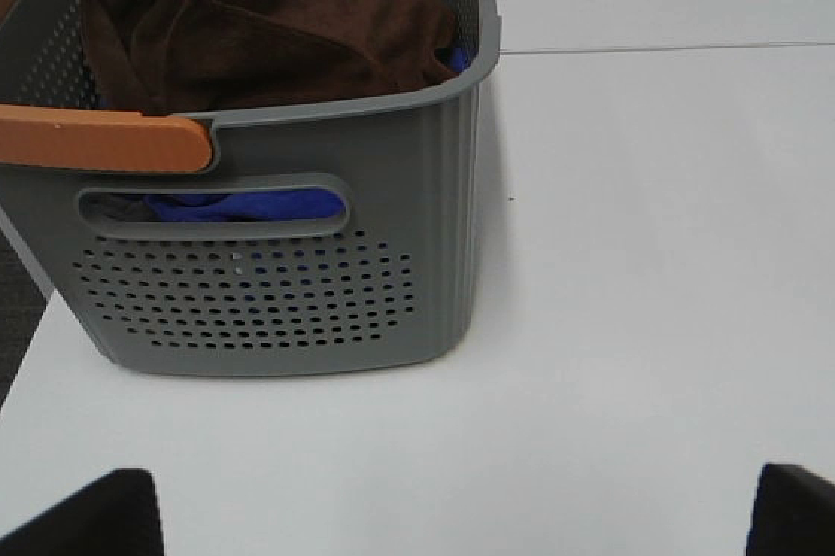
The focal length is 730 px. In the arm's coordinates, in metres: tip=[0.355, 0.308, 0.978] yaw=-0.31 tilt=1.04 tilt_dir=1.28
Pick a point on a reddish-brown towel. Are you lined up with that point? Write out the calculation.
Reddish-brown towel: at (264, 46)
Going straight down, the gripper lands: below the picture
Gap right in the picture ~ -0.118 m
Gap up in the picture ~ 0.366 m
Picture right, in the arm's axes = (cos(yaw), sin(yaw)) = (cos(-0.31), sin(-0.31)) = (0.952, -0.305)
Picture up, in the arm's axes = (-sin(yaw), cos(yaw)) = (0.305, 0.952)
Move = gap right * picture right + gap up * picture up = -0.118 * (0.952, -0.305) + 0.366 * (0.305, 0.952) = (-0.001, 0.384) m
Target = tip + move = (0.355, 0.308) + (-0.001, 0.384) = (0.354, 0.692) m
Length of the move = sqrt((-0.001)**2 + 0.384**2) = 0.384 m
Lined up (within 0.02 m)? 0.384 >= 0.02, so no
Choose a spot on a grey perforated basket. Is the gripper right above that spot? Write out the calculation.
Grey perforated basket: at (264, 282)
Going straight down, the gripper lands: below the picture
Gap right in the picture ~ -0.100 m
Gap up in the picture ~ 0.205 m
Picture right, in the arm's axes = (cos(yaw), sin(yaw)) = (cos(-0.31), sin(-0.31)) = (0.952, -0.305)
Picture up, in the arm's axes = (-sin(yaw), cos(yaw)) = (0.305, 0.952)
Move = gap right * picture right + gap up * picture up = -0.100 * (0.952, -0.305) + 0.205 * (0.305, 0.952) = (-0.033, 0.226) m
Target = tip + move = (0.355, 0.308) + (-0.033, 0.226) = (0.322, 0.534) m
Length of the move = sqrt((-0.033)**2 + 0.226**2) = 0.228 m
Lined up (within 0.02 m)? 0.228 >= 0.02, so no
